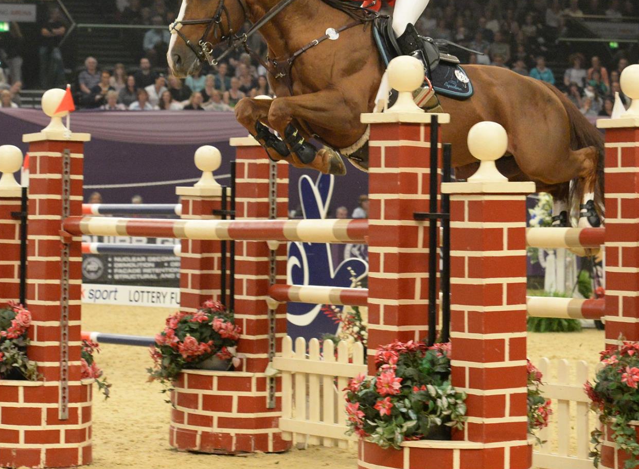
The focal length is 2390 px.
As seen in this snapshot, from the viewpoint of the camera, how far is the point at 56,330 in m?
11.1

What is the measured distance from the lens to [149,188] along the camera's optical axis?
29.2 metres

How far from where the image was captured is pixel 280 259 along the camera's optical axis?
12152mm

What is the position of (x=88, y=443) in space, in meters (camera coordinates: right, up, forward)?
(-1.09, -0.98, 11.27)

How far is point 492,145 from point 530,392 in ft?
3.52

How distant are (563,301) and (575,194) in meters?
2.34

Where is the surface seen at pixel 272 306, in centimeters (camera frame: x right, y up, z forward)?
(-23, -36, 1195)

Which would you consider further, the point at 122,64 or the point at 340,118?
the point at 122,64

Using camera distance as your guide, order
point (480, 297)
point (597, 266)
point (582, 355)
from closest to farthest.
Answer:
point (480, 297) < point (582, 355) < point (597, 266)

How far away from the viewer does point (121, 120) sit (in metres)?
29.1

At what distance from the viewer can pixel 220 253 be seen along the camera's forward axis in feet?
40.2

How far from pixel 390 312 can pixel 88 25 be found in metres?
27.2

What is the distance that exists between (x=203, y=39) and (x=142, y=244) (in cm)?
838

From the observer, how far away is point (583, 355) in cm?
1904

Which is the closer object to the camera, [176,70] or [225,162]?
[176,70]

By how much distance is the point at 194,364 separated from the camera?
39.3ft

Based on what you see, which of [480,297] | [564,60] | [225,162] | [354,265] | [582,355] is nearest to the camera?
[480,297]

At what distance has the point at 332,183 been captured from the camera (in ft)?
50.9

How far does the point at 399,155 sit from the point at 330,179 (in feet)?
24.0

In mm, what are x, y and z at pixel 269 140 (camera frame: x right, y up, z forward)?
(-216, 409, 10371)

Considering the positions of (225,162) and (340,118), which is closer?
(340,118)

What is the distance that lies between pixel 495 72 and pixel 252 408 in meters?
2.06

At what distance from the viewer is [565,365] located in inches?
387
